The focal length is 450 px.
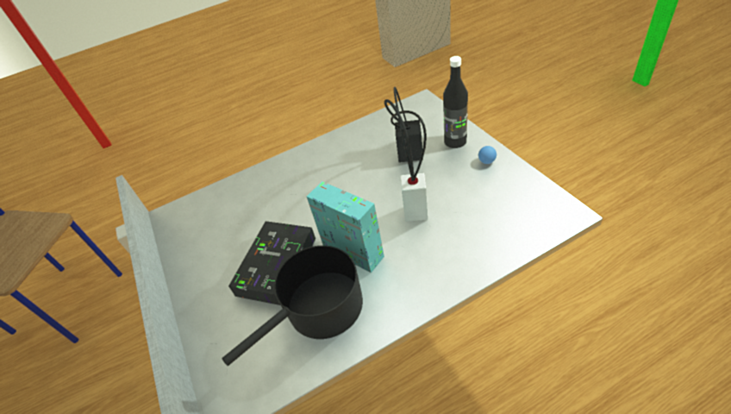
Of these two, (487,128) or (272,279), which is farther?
(487,128)

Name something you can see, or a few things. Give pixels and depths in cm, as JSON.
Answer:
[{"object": "box", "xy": [347, 224], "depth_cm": 108.1}, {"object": "bottle", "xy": [455, 108], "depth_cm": 136.9}, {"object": "ball", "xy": [487, 154], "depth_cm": 136.9}, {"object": "pot", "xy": [312, 293], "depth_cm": 116.3}]

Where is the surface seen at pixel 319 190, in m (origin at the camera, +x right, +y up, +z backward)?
(-0.116, 0.042, -1.124)

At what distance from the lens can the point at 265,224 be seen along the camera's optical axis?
1.292 meters

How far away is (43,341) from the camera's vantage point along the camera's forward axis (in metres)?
2.162

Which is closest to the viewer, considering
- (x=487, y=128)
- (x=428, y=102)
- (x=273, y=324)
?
(x=273, y=324)

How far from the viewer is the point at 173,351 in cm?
102.5

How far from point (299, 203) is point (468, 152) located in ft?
1.878

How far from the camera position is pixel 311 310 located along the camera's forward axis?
3.704 feet

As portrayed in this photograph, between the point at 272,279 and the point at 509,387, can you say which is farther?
the point at 509,387

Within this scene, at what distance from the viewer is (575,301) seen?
1.904 meters

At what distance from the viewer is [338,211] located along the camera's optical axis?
1.066 meters

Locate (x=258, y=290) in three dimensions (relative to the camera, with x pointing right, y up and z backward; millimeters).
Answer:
(-273, -212, -1136)

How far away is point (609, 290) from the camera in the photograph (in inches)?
75.49

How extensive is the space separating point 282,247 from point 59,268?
1913 millimetres

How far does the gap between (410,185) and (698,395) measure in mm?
1346

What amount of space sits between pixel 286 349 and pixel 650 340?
1481 mm

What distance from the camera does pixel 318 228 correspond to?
120.1cm
